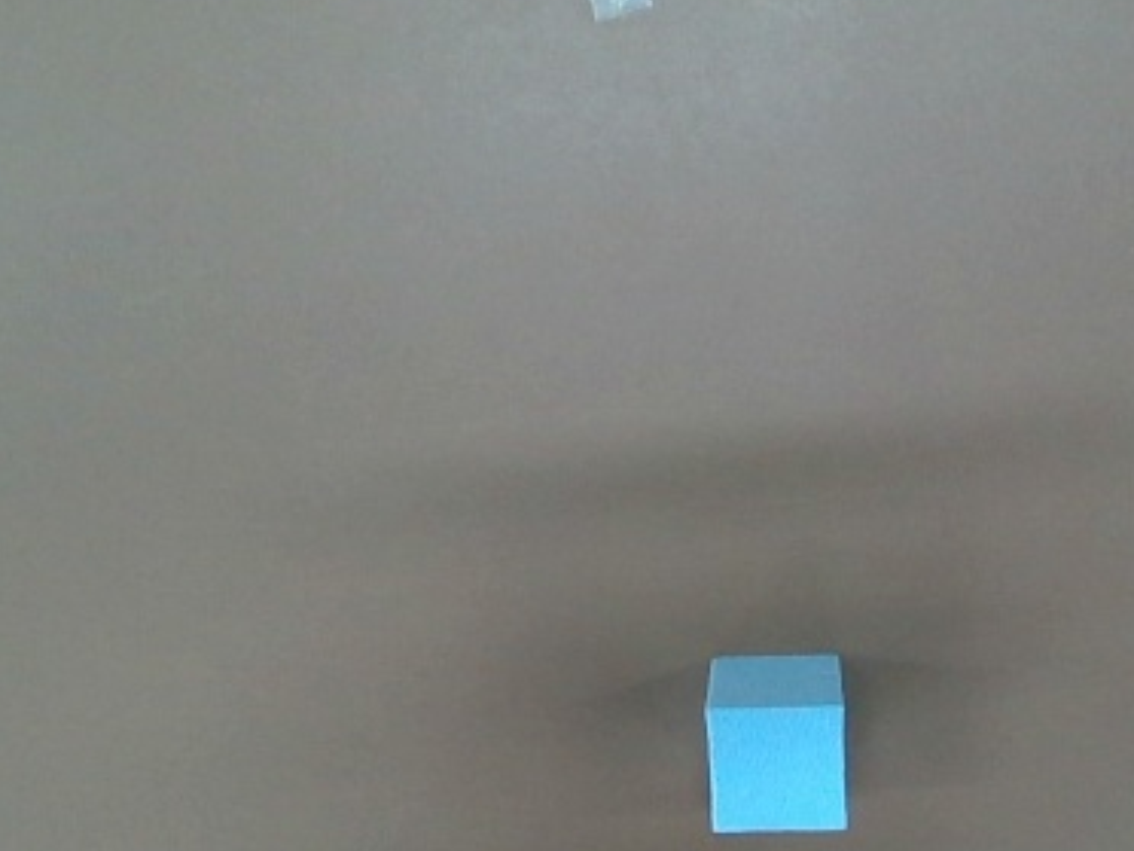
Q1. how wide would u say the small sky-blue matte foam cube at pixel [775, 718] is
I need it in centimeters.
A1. 5.8

